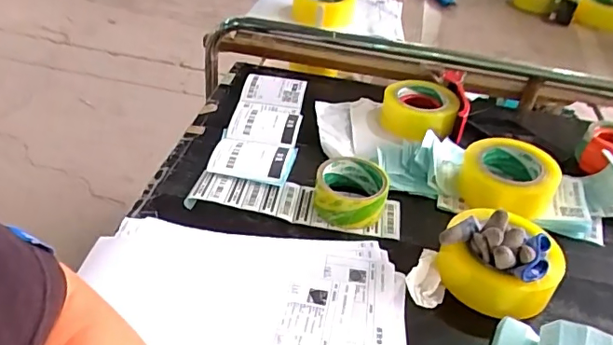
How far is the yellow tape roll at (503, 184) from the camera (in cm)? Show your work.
Edges: (459, 166), (559, 184)
Physical size ~ 13.6 cm
Apparent size = sqrt((559 - 459)**2 + (184 - 166)**2) = 102 px
Focal length ~ 520 px
Distance = focal length * physical size / apparent size = 520 * 13.6 / 102 = 69.3 cm
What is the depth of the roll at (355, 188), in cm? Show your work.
Edges: (313, 192), (388, 192)
Physical size ~ 9.4 cm
Apparent size = 388 - 313 = 75 px
Distance = focal length * physical size / apparent size = 520 * 9.4 / 75 = 65.2 cm
